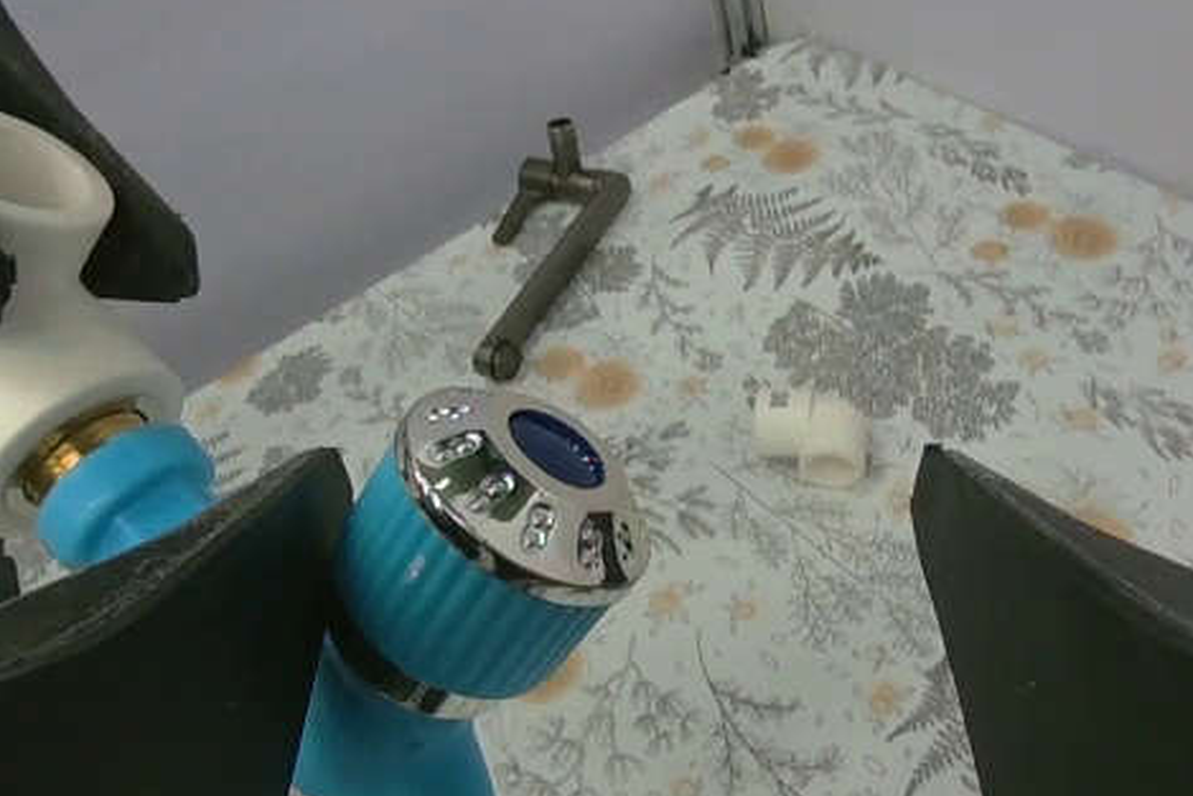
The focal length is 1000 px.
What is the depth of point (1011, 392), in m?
0.54
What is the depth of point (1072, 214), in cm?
61.9
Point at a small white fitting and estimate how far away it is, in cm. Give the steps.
Pixel: (815, 436)
Edge pixels: (754, 438), (866, 438)
Size in the image = 866 - 754 = 112 px
True size ≈ 5.7 cm
Depth = focal length * true size / size in the image = 1000 * 5.7 / 112 = 50.9 cm
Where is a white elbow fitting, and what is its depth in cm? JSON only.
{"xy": [19, 357], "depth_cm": 15.0}
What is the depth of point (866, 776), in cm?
41.8
